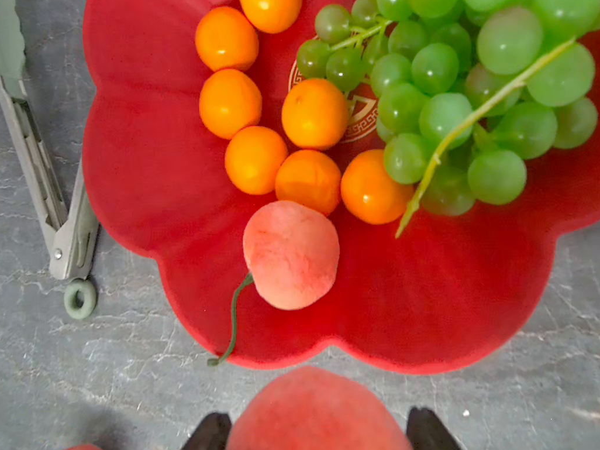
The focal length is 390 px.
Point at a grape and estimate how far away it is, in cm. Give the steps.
Location: (486, 39)
Edge pixels: (488, 19), (531, 62)
Apparent size = √((531 - 488)² + (62 - 19)²) = 61 px
True size ≈ 1.8 cm
Depth = focal length · true size / apparent size = 390 · 1.8 / 61 = 11.5 cm
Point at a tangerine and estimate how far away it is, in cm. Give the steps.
Location: (230, 102)
Edge pixels: (201, 118), (257, 87)
Apparent size = √((257 - 201)² + (118 - 87)²) = 64 px
True size ≈ 3.3 cm
Depth = focal length · true size / apparent size = 390 · 3.3 / 64 = 20.1 cm
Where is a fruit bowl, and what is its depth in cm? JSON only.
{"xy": [438, 319], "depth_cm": 14.9}
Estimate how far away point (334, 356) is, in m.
0.20
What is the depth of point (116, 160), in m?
0.20
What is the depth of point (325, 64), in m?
0.20
